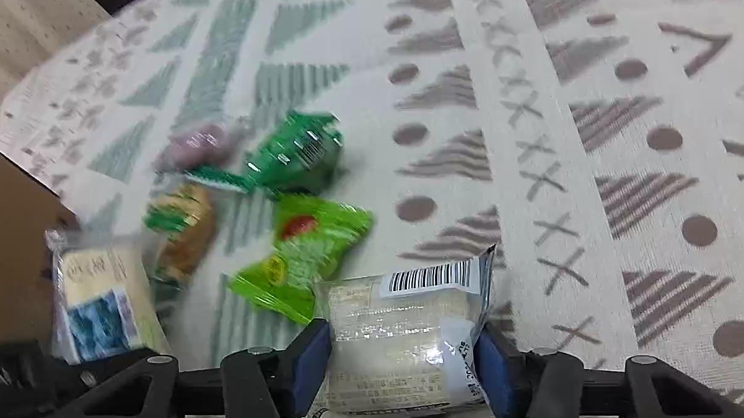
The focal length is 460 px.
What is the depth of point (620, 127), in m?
0.196
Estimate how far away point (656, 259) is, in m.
0.161
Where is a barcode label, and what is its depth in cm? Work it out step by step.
Location: (461, 275)
Edge pixels: (381, 279), (479, 276)
Span in the image = sqrt((479 - 381)^2 + (279 - 276)^2) = 98 px
True span ≈ 3.0 cm
Depth = focal length * true span / span in the image = 460 * 3.0 / 98 = 14.1 cm
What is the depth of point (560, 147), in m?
0.203
